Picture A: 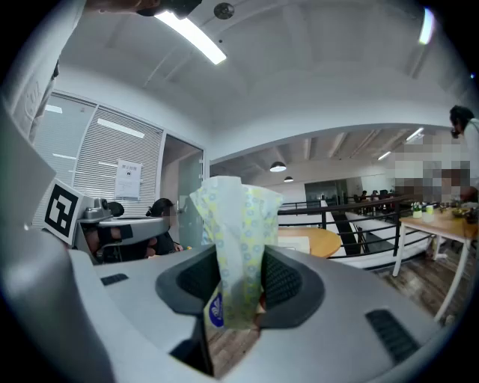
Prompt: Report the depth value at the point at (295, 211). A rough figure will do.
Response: 1.5 m

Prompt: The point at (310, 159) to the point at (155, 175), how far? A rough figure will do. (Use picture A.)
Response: 7.0 m

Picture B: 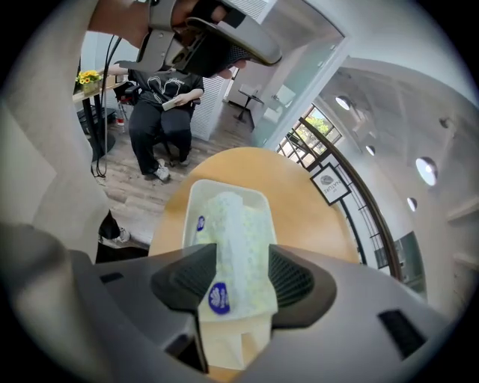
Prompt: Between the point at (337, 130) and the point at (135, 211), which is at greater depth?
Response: the point at (337, 130)

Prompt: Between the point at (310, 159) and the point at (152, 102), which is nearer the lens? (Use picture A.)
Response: the point at (152, 102)

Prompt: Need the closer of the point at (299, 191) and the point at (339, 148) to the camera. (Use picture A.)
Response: the point at (339, 148)

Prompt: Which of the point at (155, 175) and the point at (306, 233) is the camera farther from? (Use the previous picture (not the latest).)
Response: the point at (155, 175)

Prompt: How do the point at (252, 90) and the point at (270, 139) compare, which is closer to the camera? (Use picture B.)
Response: the point at (270, 139)

